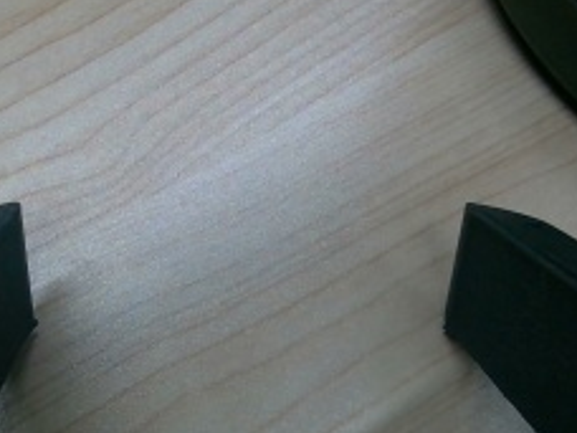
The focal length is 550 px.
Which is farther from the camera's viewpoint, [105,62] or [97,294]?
[105,62]

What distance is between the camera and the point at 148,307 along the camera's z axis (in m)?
0.10

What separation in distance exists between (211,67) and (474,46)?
0.06 meters

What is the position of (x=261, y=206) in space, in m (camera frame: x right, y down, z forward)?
(-0.006, -0.002, 0.112)

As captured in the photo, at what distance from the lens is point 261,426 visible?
93 mm

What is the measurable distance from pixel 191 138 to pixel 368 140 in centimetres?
3.8

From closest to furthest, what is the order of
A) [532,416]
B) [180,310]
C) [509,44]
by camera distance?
[532,416] → [180,310] → [509,44]

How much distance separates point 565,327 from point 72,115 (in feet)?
0.32

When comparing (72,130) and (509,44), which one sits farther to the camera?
(509,44)

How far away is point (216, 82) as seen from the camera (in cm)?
12.6

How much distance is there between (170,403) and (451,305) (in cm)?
5.2

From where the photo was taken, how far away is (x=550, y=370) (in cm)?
7.5

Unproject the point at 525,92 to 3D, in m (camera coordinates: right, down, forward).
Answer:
(0.053, -0.028, 0.136)

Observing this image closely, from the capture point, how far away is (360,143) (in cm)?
12.3

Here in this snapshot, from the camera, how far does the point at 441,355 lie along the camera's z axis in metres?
0.10

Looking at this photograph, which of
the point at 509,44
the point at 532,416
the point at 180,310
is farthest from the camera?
the point at 509,44

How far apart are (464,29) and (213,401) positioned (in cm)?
10.7

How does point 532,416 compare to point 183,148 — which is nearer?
point 532,416

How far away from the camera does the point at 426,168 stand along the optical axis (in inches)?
4.82

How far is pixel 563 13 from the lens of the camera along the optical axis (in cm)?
12.5

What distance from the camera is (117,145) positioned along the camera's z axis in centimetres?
11.4

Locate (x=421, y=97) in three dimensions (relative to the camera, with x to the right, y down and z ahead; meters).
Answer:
(0.029, -0.027, 0.131)
